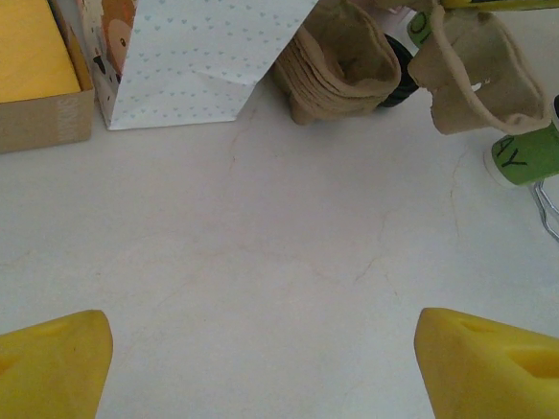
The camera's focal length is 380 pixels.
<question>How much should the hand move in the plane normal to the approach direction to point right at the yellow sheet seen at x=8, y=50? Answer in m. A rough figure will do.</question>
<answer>left 0.18, up 0.05</answer>
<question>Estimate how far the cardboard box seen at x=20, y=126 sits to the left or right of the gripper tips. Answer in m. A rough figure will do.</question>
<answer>left 0.15</answer>
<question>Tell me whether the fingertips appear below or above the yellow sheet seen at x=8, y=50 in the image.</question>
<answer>below</answer>
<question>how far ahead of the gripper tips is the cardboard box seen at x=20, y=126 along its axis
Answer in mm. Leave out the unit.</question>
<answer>153</answer>
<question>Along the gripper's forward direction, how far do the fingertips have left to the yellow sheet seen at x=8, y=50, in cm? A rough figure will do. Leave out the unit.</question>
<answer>20</answer>
